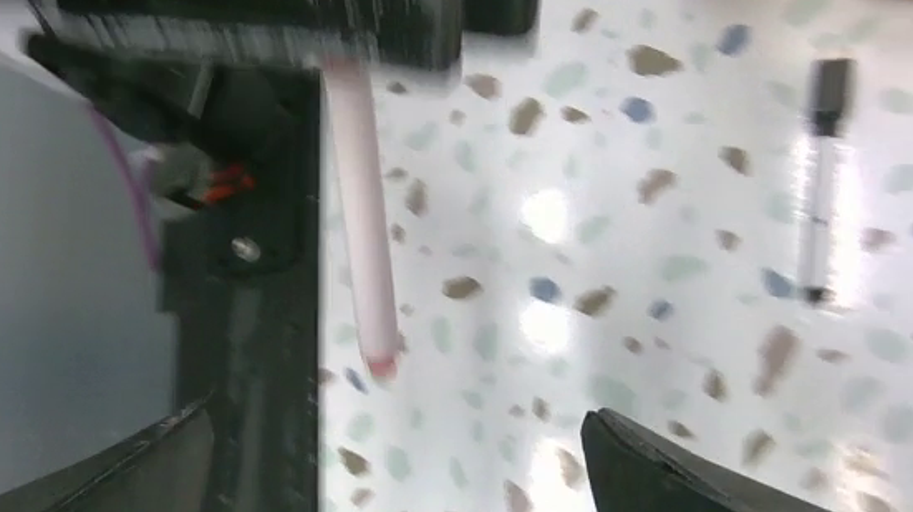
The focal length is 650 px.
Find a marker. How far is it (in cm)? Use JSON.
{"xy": [834, 75], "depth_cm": 27.4}
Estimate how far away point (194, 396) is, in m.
0.420
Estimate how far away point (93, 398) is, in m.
0.463
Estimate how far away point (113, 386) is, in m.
0.456
